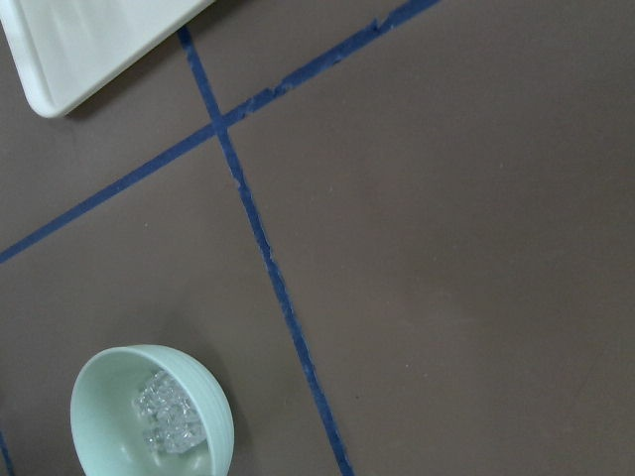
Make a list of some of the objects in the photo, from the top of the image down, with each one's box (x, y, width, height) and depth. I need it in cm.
1. white tray: [0, 0, 213, 117], 38.8 cm
2. light green bowl: [70, 345, 164, 131], 36.8 cm

